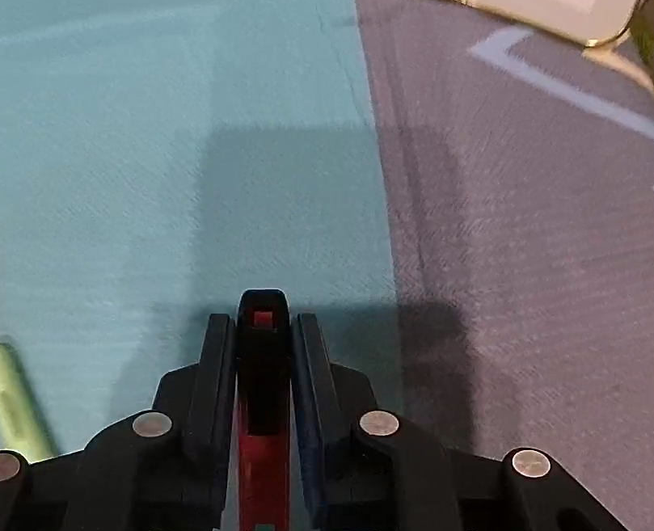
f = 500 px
| the red pen at (263, 497) distance from lens | 120 mm |
| the spot at pixel (344, 304) z distance from camera | 164 mm |
| farther object (the spot at pixel (480, 89) | the spot at pixel (618, 339)) | The spot at pixel (480, 89) |
| range the red pen at (263, 497) to the spot at pixel (480, 89) | 172 mm |
| distance between the spot at pixel (116, 39) and the spot at pixel (344, 304) | 152 mm |
| depth of the spot at pixel (211, 131) | 179 mm |
| dist the spot at pixel (618, 339) to the spot at pixel (211, 131) | 175 mm |
